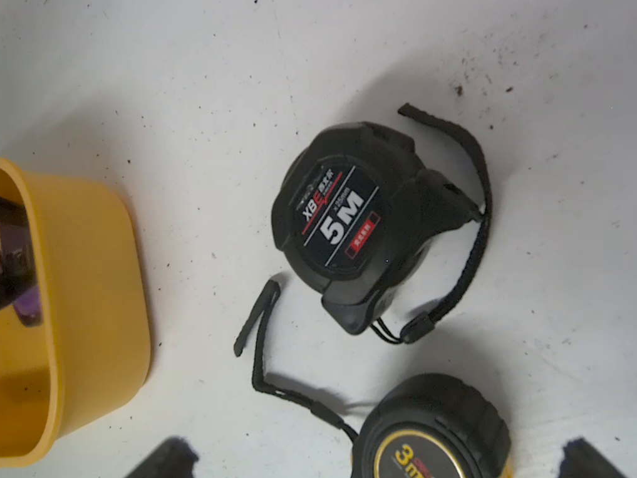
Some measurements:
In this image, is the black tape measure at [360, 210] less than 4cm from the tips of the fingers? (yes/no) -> no
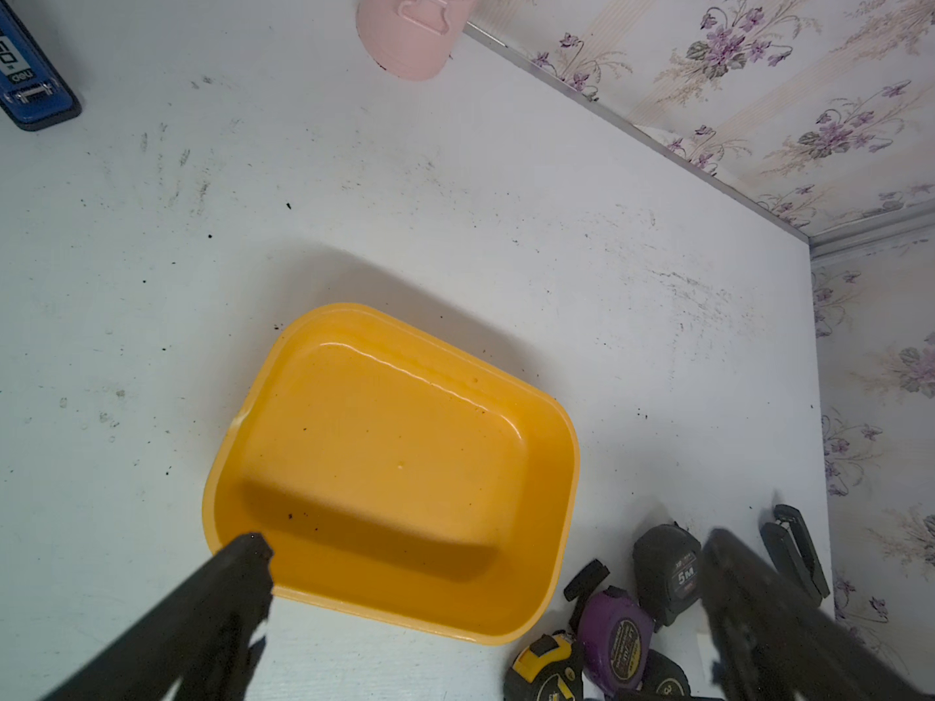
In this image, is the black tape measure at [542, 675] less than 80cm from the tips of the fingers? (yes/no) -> yes
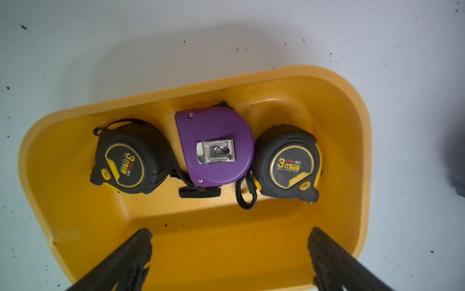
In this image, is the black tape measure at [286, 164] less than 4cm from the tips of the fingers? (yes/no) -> no
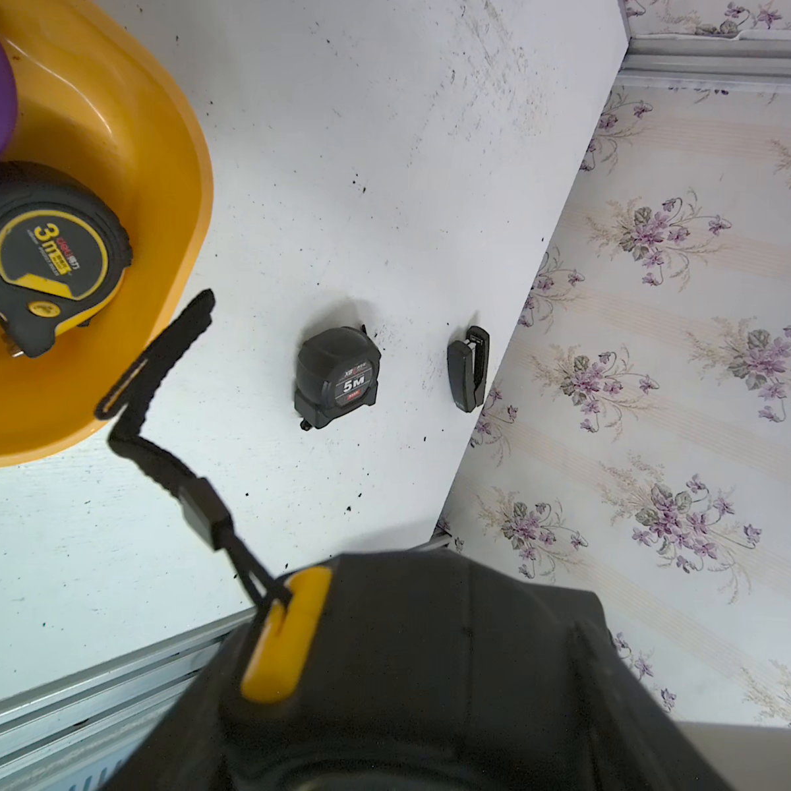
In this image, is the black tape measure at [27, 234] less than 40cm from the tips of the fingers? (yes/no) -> yes
